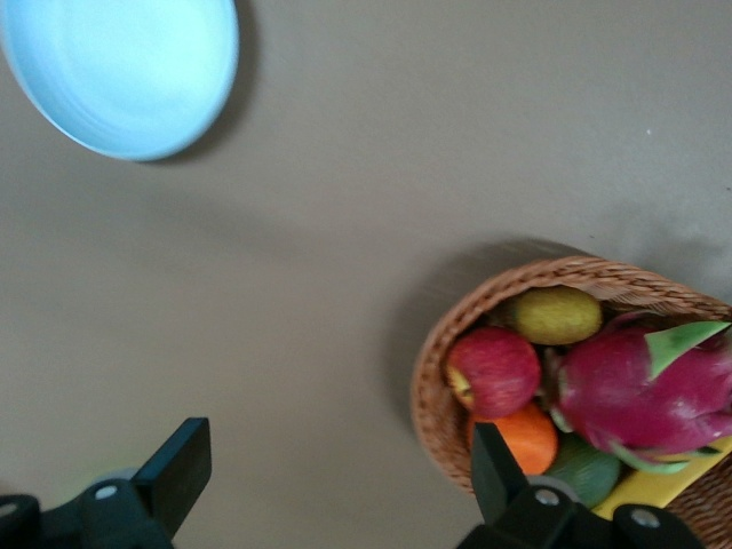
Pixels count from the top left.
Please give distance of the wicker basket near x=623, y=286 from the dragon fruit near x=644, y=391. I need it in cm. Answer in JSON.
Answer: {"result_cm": 8.0}
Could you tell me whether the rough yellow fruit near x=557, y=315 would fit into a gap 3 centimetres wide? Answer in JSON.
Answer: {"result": false}
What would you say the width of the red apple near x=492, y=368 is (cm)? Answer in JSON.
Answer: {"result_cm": 7.6}
